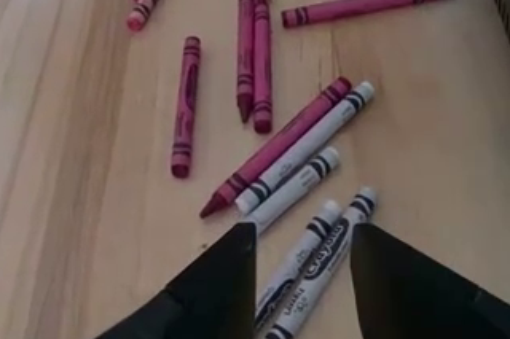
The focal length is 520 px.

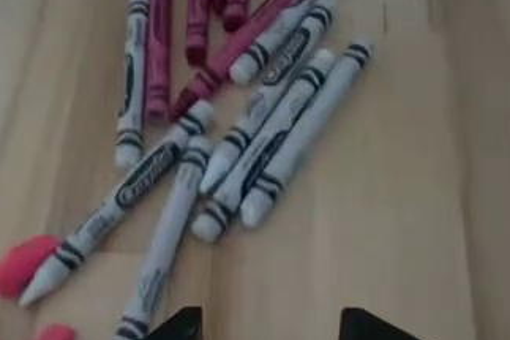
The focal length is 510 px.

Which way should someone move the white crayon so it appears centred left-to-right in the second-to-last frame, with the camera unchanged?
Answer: Left.
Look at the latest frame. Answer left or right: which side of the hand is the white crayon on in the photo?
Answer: Left.
